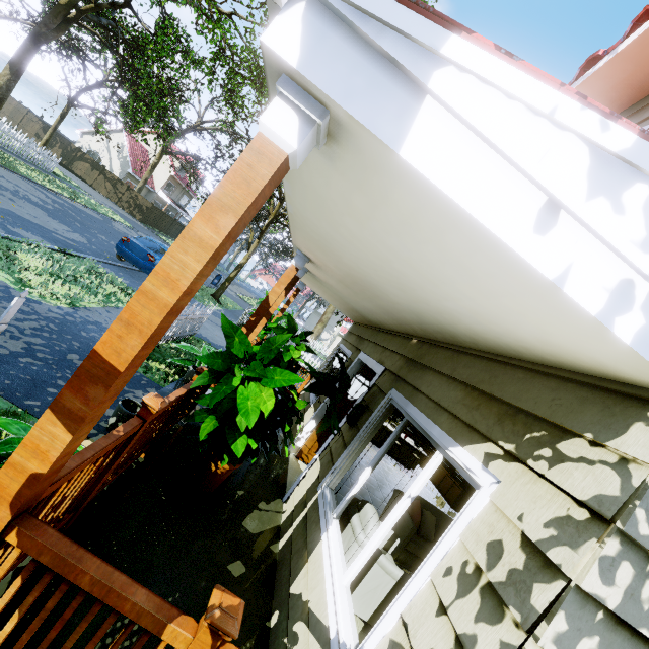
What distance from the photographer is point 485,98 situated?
1.07 m

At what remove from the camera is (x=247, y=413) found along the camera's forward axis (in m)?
2.67

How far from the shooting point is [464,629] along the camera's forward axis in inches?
52.9

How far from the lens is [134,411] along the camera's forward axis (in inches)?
151

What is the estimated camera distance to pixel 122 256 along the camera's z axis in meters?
12.0

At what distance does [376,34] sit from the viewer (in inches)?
40.8

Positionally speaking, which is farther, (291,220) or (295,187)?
(291,220)

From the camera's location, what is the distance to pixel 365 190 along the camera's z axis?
1.47 meters

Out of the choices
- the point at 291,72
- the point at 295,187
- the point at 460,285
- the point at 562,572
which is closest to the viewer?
the point at 291,72

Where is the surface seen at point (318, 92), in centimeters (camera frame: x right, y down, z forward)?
(-2, -76, 107)

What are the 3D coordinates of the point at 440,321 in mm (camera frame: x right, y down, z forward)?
(948, -21, 2648)

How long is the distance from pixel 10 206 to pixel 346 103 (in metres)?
13.1

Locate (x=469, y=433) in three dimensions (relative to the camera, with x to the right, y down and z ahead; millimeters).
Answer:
(940, 709, 2111)

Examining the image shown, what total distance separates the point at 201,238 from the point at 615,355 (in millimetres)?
1645

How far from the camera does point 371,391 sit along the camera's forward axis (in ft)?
13.7

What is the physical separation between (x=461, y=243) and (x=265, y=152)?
32.8 inches

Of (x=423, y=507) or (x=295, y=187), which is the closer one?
(x=295, y=187)

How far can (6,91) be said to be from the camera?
1299 cm

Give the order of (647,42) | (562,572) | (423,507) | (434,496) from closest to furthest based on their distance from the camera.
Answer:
1. (562,572)
2. (647,42)
3. (423,507)
4. (434,496)

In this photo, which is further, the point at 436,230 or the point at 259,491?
the point at 259,491

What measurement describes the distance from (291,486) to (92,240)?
12932 millimetres

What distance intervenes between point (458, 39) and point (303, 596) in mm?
3410

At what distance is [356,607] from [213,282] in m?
21.6
